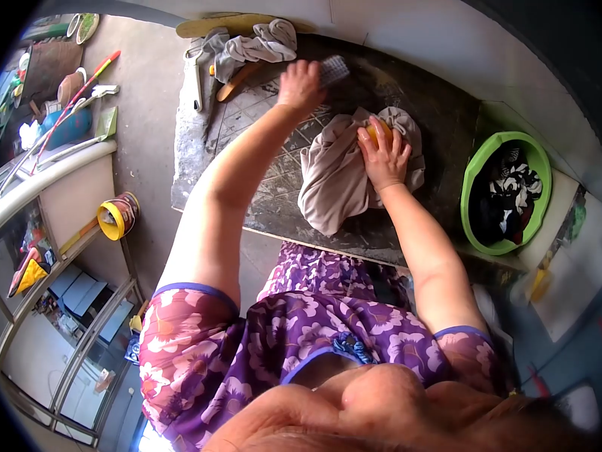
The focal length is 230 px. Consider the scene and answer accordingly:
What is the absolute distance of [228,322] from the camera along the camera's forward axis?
0.203 metres

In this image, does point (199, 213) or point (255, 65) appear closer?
point (199, 213)

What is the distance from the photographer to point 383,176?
0.439 metres

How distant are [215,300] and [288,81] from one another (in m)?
0.395

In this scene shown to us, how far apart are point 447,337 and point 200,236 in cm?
29.5

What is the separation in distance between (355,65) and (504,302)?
978 millimetres

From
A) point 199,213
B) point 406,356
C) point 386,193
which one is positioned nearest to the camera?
point 406,356

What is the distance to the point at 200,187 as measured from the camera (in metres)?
0.291

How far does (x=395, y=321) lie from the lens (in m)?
0.243

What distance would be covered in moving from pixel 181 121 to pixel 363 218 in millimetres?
515

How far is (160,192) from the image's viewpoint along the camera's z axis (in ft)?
5.230

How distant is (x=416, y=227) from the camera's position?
0.339 meters

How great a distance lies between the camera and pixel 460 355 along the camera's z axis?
166mm

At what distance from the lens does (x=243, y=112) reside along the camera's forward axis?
0.481 m

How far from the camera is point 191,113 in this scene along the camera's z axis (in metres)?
0.471

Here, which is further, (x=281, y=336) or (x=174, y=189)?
(x=174, y=189)

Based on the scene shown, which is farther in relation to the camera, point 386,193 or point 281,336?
point 386,193

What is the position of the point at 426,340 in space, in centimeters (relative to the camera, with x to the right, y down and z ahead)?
(13.3, 12.4, 20.2)

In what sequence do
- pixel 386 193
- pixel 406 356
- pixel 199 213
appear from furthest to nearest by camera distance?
pixel 386 193, pixel 199 213, pixel 406 356

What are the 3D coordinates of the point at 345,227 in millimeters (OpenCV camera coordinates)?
(108, 3, 555)

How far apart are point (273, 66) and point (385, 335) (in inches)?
21.58

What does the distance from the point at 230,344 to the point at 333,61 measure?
0.499 metres

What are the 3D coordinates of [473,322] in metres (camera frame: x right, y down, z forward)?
(0.199, 0.113, 0.199)
